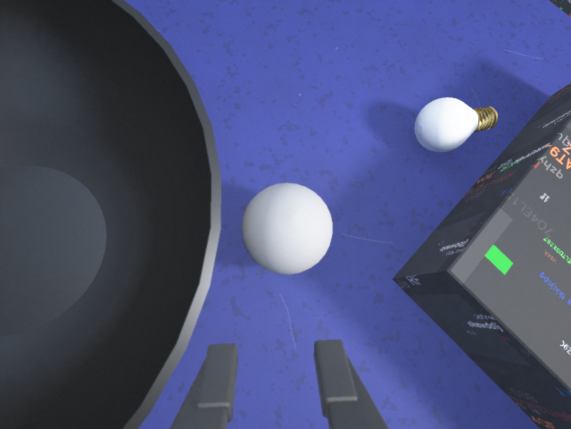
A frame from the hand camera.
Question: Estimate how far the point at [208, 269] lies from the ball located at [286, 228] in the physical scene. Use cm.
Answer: 4.4 cm.

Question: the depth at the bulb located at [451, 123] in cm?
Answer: 17.1 cm.

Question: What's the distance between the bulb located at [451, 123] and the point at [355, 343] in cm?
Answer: 12.7 cm.

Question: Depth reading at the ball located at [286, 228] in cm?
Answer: 12.9 cm.

